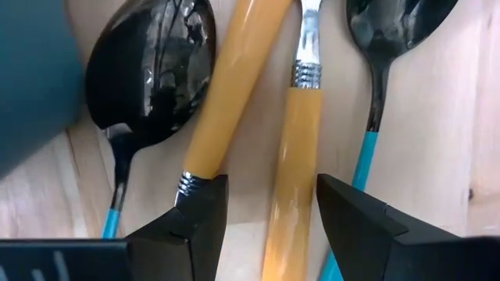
> If an outpainting tool extended the scene outward past the teal handle at pixel (112, 222), away from the orange handle at pixel (285, 260), which border would grow, left or right?
A) left
B) right
A
> Would 'it's to the right of the teal handle at pixel (112, 222)' be a correct hint for locating the orange handle at pixel (285, 260) in this photo?
A) no
B) yes
B
